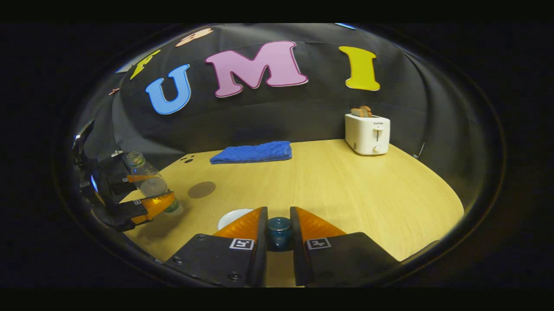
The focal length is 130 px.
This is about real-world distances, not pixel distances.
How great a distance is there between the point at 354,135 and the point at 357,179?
21.6cm

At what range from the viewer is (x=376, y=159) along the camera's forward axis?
14.47 inches

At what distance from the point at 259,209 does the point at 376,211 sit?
238 millimetres

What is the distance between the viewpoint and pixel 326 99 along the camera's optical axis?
438mm

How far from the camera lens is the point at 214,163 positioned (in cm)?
51.5

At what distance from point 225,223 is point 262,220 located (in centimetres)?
12.7

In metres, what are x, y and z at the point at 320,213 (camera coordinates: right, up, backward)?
(0.083, -0.105, -0.232)

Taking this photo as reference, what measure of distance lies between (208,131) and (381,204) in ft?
2.428

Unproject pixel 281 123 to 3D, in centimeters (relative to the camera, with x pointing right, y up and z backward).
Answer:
(2.0, 20.7, -54.0)

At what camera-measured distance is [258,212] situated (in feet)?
0.428

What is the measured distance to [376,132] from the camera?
332mm

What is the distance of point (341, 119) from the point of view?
49.9cm

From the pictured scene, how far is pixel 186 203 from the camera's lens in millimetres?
292

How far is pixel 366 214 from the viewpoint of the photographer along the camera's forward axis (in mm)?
194

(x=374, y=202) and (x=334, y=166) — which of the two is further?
(x=334, y=166)

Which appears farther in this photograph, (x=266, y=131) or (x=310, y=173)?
(x=266, y=131)

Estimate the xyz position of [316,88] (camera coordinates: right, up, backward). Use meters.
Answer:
(0.153, 0.344, -0.402)

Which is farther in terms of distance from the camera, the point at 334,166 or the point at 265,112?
the point at 265,112

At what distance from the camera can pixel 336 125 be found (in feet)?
1.720

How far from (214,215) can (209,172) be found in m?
0.247

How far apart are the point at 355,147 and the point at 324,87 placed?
0.965ft

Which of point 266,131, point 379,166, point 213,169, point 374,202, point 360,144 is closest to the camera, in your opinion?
point 374,202

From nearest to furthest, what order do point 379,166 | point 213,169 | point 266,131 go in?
point 379,166, point 213,169, point 266,131
